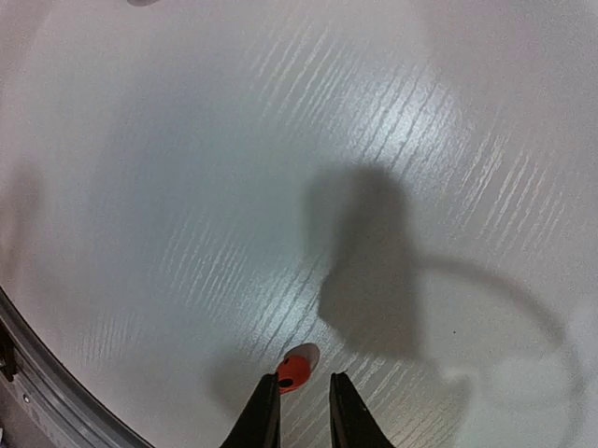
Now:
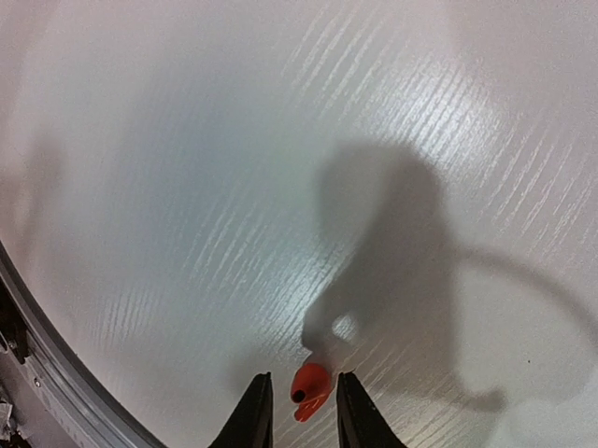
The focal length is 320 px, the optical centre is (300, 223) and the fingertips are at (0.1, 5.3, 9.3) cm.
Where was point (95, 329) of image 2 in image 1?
[84, 343]
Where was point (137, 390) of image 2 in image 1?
[131, 404]
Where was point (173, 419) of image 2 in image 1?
[164, 424]
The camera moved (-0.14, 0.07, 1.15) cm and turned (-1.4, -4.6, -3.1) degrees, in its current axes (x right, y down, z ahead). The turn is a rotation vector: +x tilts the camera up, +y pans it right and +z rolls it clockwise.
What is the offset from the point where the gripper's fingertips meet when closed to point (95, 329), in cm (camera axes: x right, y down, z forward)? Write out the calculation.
Match in image 1: (84, 343)
Lens distortion: too large to triangulate
Depth ~ 15.7 cm
Right of the camera ~ -12.3 cm
Down from the camera ~ 6.4 cm
From the fingertips = (right, down, depth) - fingertips = (-12.3, 6.4, 15.7) - (0.1, 5.3, 9.3) = (-12.4, 1.1, 6.4) cm
Between the fingers? no
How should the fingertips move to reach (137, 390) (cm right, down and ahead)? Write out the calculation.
Match in image 1: (131, 404)
Lens distortion: too large to triangulate
Depth ~ 15.4 cm
Right of the camera ~ -9.6 cm
Down from the camera ~ 9.9 cm
From the fingertips = (right, down, depth) - fingertips = (-9.6, 9.9, 15.4) - (0.1, 5.3, 9.3) = (-9.7, 4.6, 6.1) cm
Between the fingers? no
